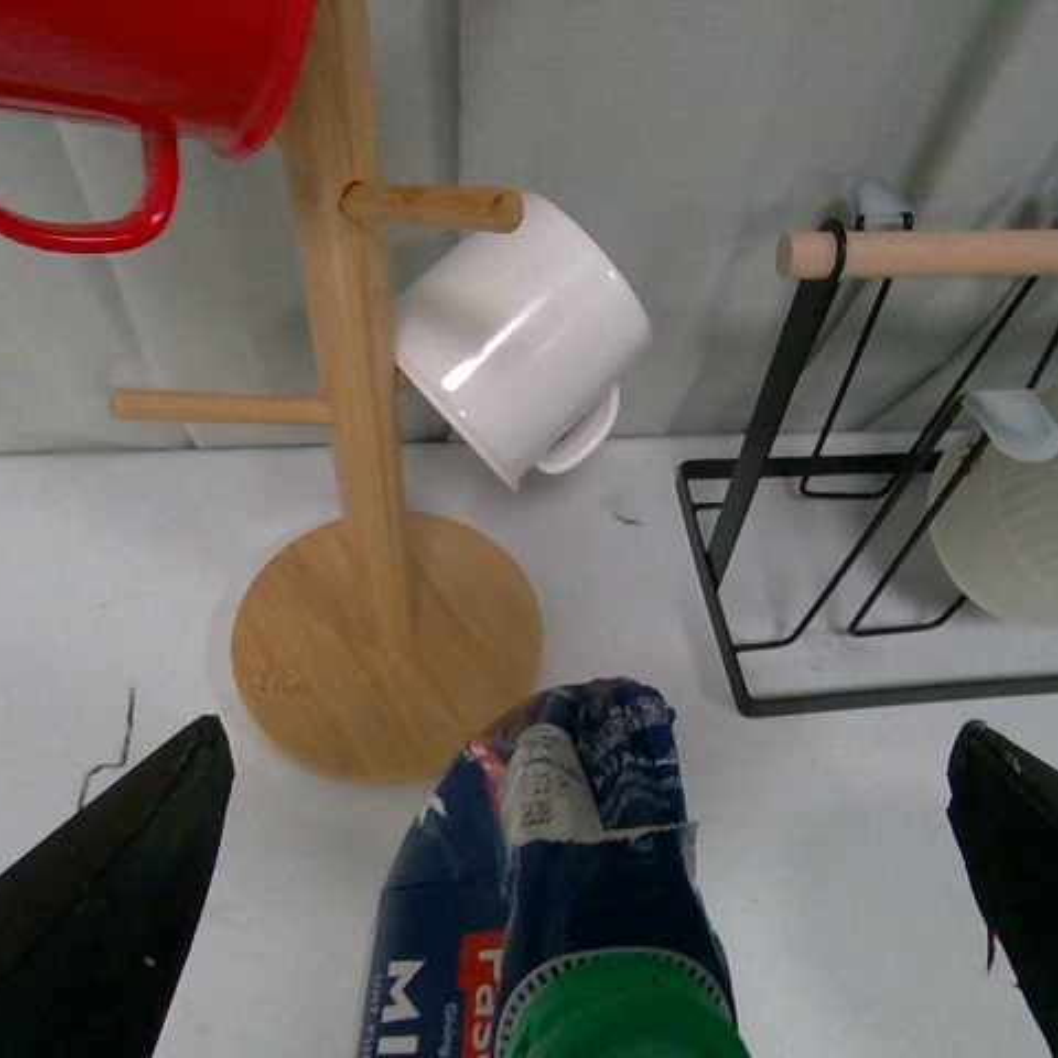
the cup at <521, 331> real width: 7 centimeters
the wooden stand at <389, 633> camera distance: 34 centimeters
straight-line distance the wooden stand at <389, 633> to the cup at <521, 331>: 14 centimeters
